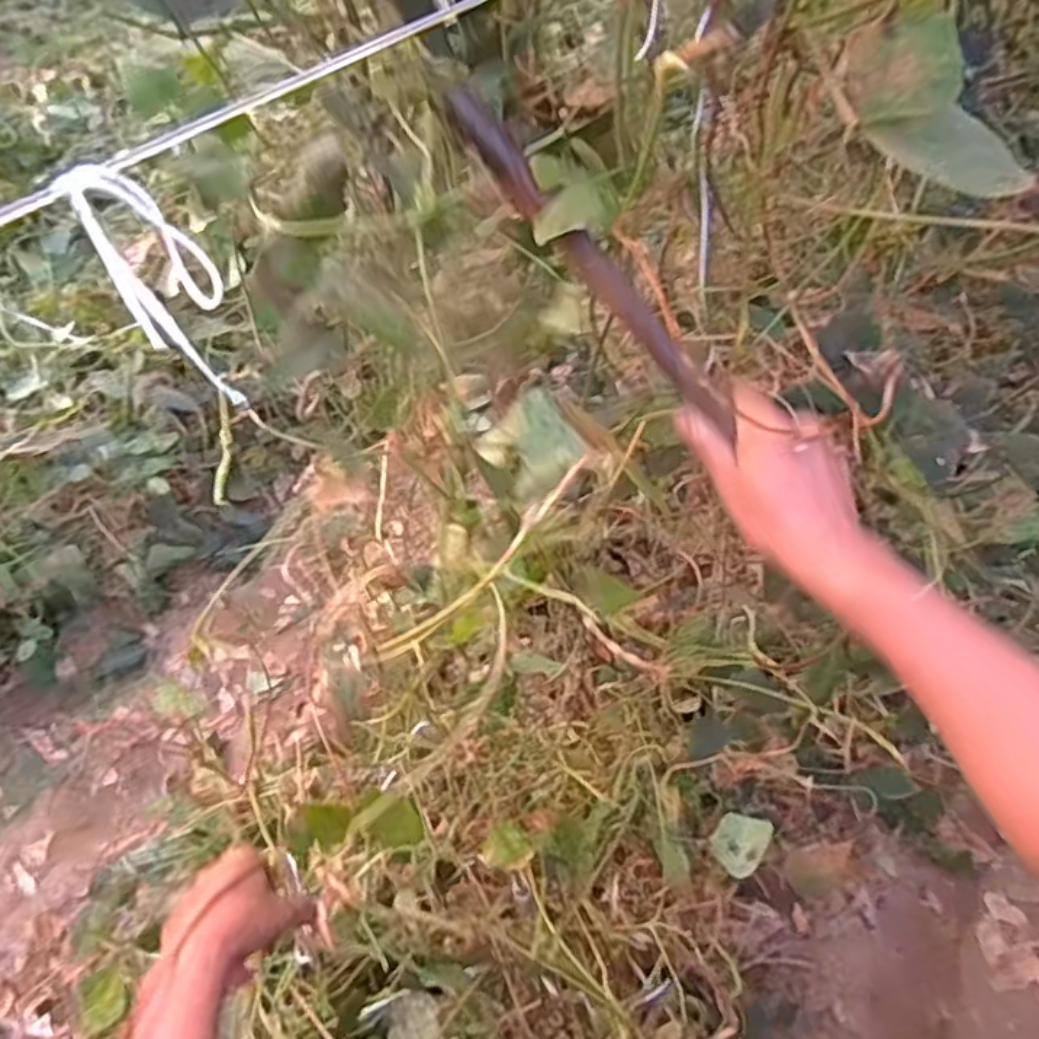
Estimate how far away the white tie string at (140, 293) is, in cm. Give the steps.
Edges: (83, 164), (245, 409)
Actual size ≈ 8.1 cm
Size in pixels = √((245 - 83)² + (409 - 164)²) = 294 px
Focal length ≈ 840 px
Depth = focal length · actual size / size in pixels = 840 · 8.1 / 294 = 23.1 cm
